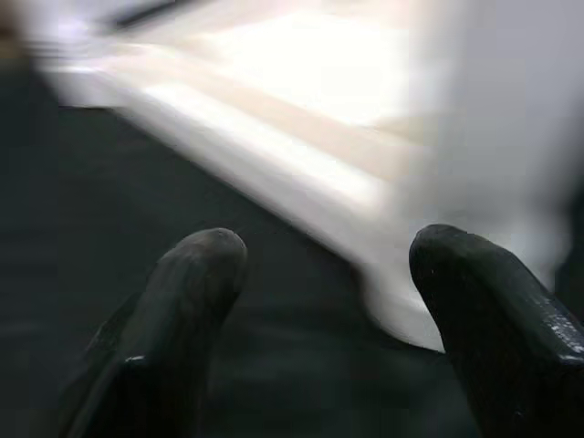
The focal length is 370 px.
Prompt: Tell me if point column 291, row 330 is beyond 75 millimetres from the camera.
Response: yes

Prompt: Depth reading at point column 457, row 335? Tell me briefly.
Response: I'd say 77 millimetres.

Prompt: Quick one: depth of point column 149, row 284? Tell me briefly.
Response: Roughly 68 millimetres from the viewpoint.

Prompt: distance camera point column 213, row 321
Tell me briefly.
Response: Estimated at 74 millimetres.

